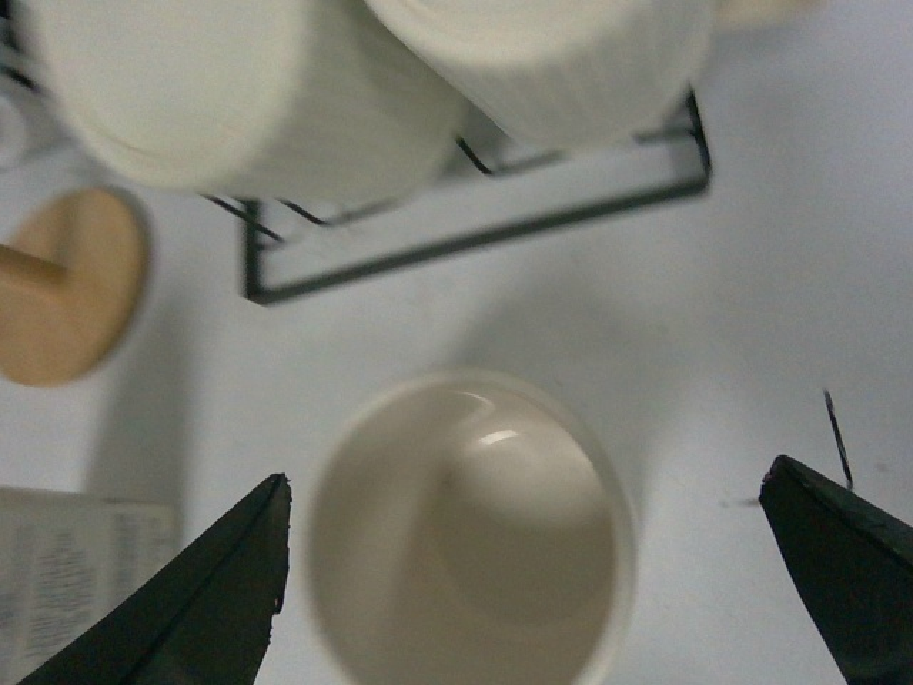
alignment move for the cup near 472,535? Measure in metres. 0.002m left, then 0.111m down.
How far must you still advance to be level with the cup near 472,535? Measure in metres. 0.086m.
